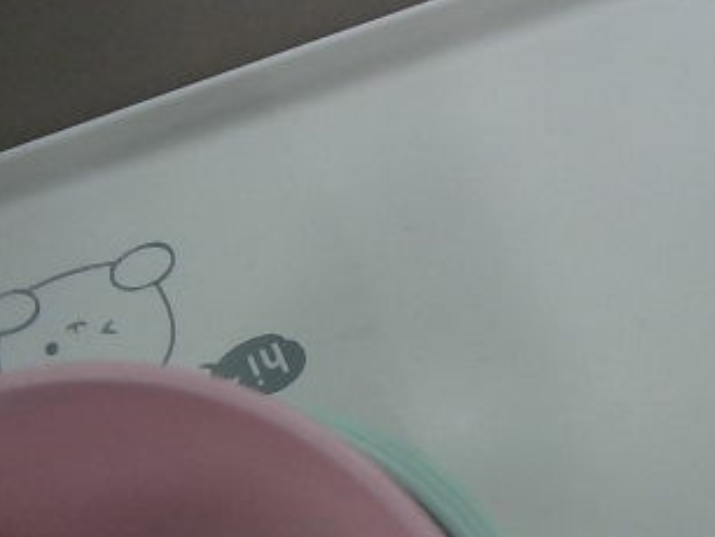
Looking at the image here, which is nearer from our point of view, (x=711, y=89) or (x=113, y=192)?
(x=711, y=89)

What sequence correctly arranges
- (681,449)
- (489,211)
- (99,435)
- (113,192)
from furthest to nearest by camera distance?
(113,192), (489,211), (681,449), (99,435)

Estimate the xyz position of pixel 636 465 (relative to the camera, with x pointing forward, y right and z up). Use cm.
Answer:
(27.4, 7.2, -5.1)

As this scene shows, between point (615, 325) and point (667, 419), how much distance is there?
2.7 cm

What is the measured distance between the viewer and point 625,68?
290mm

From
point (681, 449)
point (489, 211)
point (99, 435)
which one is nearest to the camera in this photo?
point (99, 435)

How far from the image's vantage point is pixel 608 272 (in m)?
0.28

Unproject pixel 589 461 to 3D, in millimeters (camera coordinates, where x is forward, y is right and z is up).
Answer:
(277, 60, -50)

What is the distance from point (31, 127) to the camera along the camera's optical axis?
33.0 centimetres

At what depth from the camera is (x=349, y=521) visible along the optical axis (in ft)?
0.63

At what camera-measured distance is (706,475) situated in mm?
270

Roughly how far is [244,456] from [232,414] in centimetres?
1.1

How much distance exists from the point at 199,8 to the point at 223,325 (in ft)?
0.31

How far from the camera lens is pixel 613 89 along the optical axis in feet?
0.95

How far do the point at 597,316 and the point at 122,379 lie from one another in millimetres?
141

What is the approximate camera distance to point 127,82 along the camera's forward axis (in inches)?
12.78

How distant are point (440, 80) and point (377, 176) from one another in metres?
0.03

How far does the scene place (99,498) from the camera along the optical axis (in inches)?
8.01

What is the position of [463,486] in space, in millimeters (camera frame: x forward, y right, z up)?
(283, 28, -57)

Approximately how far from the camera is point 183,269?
310mm

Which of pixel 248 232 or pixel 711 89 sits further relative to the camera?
pixel 248 232

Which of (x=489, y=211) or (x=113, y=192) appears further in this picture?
(x=113, y=192)

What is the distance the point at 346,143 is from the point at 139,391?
13.5 centimetres
